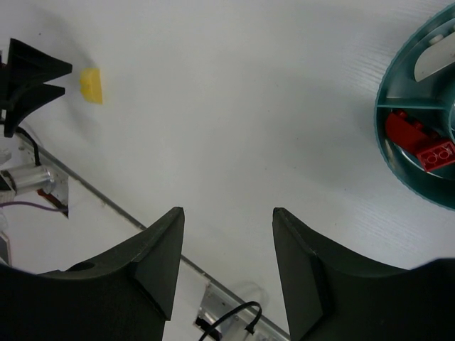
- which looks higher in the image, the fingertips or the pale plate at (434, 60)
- The pale plate at (434, 60)
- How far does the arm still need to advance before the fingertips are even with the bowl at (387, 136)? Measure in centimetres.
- 10 centimetres
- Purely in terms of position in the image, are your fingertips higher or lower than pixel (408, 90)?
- Lower
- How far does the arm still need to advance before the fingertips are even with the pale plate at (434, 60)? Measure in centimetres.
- 12 centimetres
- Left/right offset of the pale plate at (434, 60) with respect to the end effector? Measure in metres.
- Right 0.16 metres
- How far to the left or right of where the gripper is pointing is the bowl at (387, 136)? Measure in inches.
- Right 5 inches
